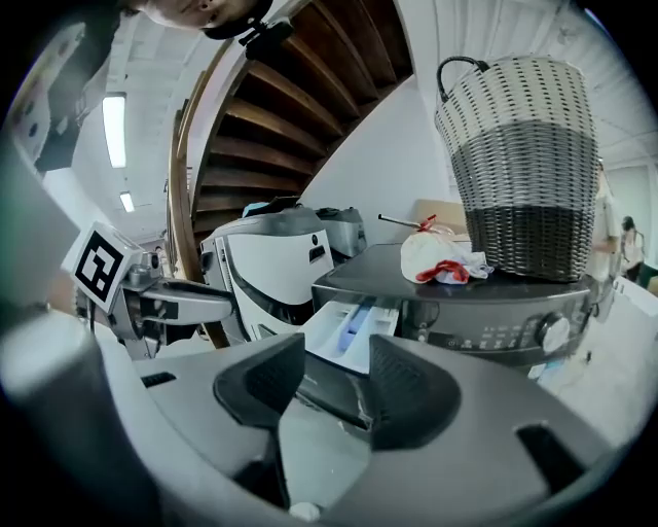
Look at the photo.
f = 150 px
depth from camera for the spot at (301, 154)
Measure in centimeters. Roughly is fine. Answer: Around 147 cm
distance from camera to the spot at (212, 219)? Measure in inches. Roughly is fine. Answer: Around 52 in
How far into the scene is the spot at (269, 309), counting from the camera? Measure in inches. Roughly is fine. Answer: Around 23 in
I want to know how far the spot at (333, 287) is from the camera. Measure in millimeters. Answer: Around 324 mm
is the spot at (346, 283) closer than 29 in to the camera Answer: Yes
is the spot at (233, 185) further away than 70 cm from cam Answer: Yes
